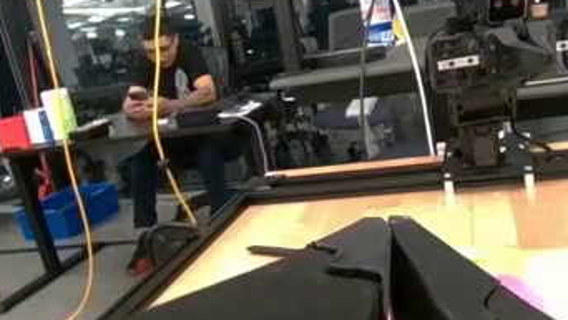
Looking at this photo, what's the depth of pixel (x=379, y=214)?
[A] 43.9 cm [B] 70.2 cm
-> B
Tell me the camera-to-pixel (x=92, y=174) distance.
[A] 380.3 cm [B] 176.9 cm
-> A
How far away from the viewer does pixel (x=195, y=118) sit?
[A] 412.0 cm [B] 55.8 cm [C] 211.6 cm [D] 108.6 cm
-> C
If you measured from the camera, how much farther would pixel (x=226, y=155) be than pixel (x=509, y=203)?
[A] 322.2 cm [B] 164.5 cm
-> B
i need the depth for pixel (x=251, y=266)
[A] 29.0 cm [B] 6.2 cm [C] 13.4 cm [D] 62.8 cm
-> D
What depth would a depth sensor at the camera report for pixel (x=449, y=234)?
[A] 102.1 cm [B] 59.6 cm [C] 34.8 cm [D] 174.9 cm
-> B
